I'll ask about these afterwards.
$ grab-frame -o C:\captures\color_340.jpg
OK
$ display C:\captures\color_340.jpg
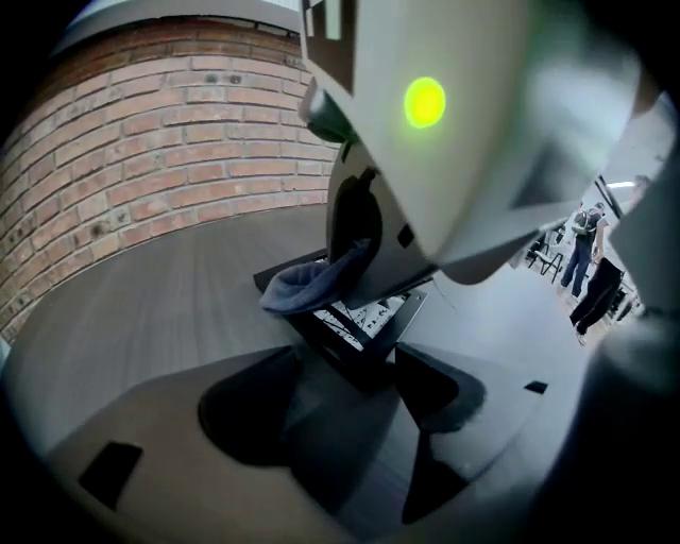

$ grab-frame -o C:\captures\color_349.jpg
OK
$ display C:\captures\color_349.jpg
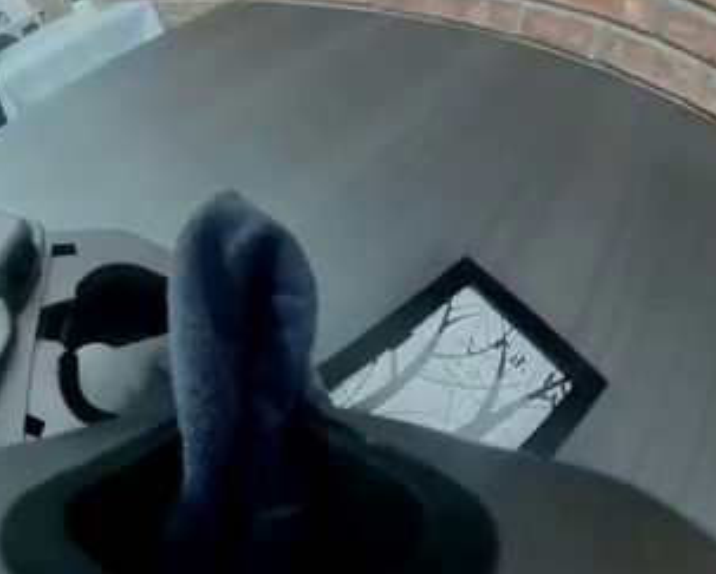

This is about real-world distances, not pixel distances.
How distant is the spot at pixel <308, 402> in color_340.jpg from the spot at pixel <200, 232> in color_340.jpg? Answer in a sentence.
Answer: I'd say 456 millimeters.
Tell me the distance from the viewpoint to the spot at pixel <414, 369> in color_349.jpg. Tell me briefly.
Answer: 205 millimeters.
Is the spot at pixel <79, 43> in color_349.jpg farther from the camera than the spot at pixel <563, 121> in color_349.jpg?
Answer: yep
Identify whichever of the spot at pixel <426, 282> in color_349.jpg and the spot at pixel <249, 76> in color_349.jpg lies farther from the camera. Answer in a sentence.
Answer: That would be the spot at pixel <249, 76> in color_349.jpg.
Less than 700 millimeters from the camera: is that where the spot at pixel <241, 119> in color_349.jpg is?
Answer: yep
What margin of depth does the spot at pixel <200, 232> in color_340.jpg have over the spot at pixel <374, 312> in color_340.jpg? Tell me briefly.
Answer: 188 millimeters.
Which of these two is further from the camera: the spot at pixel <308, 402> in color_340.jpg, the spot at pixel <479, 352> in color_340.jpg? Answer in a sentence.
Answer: The spot at pixel <479, 352> in color_340.jpg is more distant.
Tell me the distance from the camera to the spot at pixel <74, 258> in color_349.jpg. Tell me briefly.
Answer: Roughly 122 millimeters.
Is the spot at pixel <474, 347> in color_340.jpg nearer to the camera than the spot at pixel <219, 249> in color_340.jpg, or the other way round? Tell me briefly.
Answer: Should be the spot at pixel <474, 347> in color_340.jpg.
